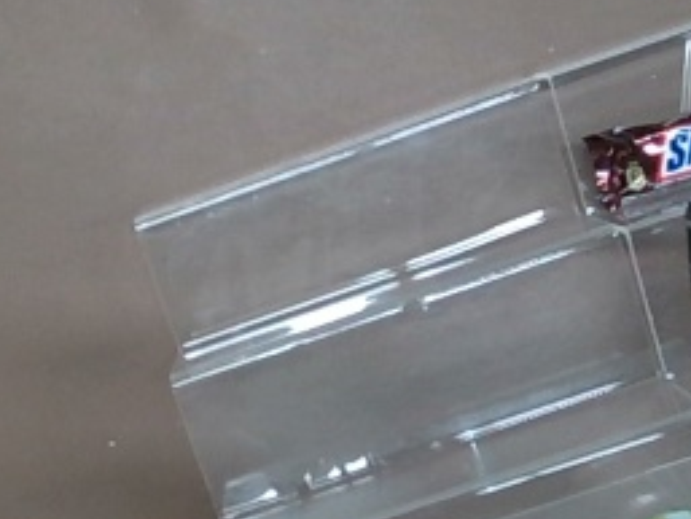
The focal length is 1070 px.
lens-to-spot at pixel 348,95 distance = 58.1cm.
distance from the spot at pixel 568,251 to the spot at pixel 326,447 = 17.1cm.
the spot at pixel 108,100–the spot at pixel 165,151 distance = 4.2cm.
